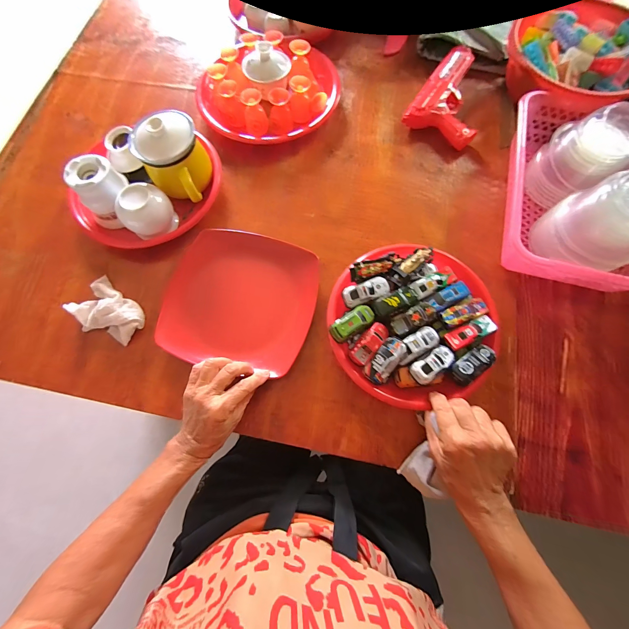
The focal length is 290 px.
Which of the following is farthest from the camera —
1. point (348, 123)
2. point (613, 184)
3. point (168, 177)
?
point (348, 123)

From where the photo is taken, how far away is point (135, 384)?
0.404 meters

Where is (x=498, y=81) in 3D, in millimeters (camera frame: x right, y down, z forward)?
(348, -442, 554)

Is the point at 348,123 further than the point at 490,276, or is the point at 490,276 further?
the point at 348,123

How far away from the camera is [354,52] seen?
593 mm

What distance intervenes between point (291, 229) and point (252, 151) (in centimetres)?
16.8

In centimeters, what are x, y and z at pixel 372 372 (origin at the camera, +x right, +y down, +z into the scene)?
(7.4, 7.4, 36.8)

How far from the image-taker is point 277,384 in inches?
15.89

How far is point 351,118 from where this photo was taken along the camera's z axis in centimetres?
54.2

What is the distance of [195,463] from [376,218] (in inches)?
17.06

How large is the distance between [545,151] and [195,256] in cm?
56.1

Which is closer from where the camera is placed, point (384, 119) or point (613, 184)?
point (613, 184)

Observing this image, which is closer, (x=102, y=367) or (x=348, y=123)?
(x=102, y=367)

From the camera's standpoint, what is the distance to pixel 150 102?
1.869 feet

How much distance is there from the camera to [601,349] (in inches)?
16.01

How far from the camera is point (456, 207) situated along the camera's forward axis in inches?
18.88

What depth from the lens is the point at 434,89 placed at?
0.520 m

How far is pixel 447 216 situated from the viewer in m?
0.475

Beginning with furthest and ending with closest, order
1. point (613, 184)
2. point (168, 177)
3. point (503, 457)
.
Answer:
point (168, 177)
point (613, 184)
point (503, 457)

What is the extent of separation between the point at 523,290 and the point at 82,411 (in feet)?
3.852

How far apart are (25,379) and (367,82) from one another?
2.505ft

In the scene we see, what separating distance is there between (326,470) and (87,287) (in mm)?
468

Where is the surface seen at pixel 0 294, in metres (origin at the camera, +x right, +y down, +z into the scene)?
(-0.473, -0.030, 0.440)
